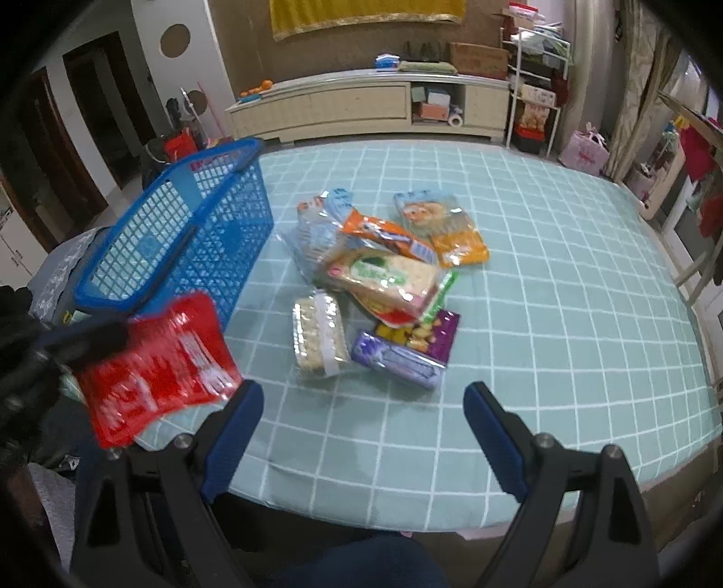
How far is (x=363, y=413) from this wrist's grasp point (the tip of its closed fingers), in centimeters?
10.1

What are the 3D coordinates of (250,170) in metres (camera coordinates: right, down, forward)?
(-0.123, -0.150, 0.257)

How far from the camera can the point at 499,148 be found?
1.28 m

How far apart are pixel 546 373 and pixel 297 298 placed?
26.3 centimetres

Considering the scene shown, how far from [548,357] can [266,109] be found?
1.77m

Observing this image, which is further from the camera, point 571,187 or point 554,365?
point 571,187

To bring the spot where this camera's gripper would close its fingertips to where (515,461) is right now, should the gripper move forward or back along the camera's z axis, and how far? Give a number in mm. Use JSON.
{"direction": "back", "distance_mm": 67}

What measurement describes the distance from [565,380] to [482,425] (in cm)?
19.2

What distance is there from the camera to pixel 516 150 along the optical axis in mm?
1270

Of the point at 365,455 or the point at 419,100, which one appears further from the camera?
the point at 419,100

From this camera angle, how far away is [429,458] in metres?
0.19

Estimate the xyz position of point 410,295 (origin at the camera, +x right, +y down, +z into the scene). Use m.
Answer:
(0.041, -0.011, 0.241)

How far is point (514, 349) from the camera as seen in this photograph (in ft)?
0.76

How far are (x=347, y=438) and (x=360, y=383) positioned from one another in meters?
0.05

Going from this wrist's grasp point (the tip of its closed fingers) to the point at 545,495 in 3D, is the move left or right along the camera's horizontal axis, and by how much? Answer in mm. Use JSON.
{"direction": "right", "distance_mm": 44}

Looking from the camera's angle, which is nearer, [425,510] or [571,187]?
[425,510]

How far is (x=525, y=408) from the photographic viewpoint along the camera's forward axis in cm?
19.9

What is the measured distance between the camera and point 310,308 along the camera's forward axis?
10.23 inches

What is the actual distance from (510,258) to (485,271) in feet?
0.14

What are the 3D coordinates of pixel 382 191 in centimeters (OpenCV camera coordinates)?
(2.9, -17.1, 38.0)

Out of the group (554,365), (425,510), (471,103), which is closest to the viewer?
(425,510)

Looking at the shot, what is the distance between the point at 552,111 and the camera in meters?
1.01

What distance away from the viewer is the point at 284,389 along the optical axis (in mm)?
234

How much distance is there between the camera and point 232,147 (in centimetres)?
28.1

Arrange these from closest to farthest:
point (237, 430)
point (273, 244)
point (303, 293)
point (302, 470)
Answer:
point (237, 430) → point (302, 470) → point (303, 293) → point (273, 244)

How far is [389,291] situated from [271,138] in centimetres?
170.4

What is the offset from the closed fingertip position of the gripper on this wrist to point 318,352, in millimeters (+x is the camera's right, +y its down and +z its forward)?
(-39, 1, 102)
